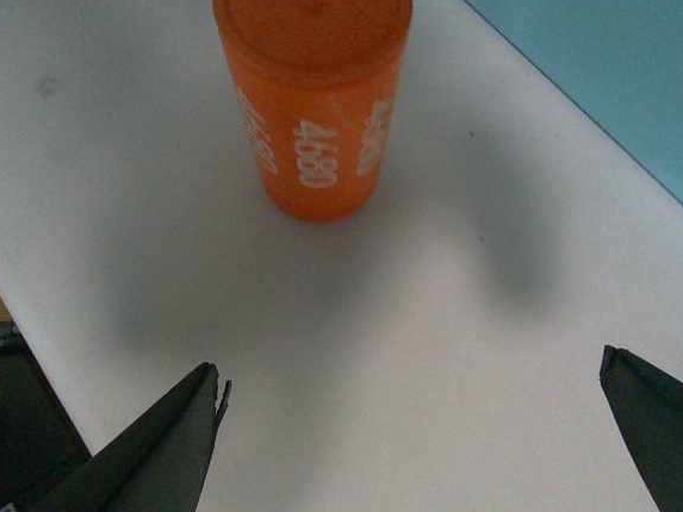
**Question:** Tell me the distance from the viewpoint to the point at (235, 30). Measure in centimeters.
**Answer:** About 10.7 cm

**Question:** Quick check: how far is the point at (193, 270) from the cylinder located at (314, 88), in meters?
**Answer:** About 0.089 m

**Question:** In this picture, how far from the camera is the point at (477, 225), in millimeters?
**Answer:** About 184 mm

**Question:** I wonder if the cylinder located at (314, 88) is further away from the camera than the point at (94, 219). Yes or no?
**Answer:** No

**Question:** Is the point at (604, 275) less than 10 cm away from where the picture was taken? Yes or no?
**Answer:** No

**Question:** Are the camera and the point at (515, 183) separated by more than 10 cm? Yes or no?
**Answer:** Yes

